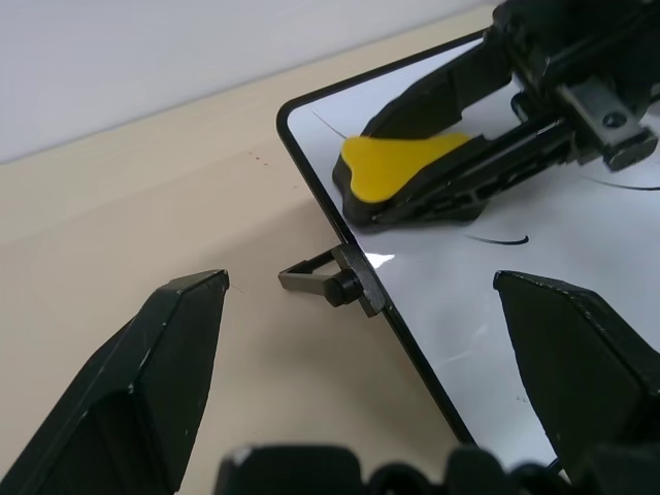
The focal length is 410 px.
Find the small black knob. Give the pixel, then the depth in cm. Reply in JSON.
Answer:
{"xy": [342, 285], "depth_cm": 17.0}

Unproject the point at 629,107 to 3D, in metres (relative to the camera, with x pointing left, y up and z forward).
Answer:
(-0.096, 0.046, 0.129)

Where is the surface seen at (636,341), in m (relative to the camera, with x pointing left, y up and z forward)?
(-0.051, -0.015, 0.067)

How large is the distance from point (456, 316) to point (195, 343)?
13.0 cm

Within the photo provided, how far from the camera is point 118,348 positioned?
0.065m

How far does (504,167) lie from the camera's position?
139 millimetres

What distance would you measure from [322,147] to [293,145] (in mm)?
14

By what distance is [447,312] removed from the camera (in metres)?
0.180

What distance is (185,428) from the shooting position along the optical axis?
7.4 centimetres

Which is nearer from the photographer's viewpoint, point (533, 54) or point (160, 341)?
point (160, 341)

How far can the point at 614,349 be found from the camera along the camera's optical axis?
0.066 meters

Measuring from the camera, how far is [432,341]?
0.174 meters

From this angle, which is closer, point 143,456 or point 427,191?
point 143,456

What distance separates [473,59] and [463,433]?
15.1 centimetres

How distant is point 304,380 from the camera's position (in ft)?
0.768

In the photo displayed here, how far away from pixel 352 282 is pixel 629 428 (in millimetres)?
115

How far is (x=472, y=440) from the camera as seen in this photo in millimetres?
165

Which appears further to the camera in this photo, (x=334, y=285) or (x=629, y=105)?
(x=334, y=285)
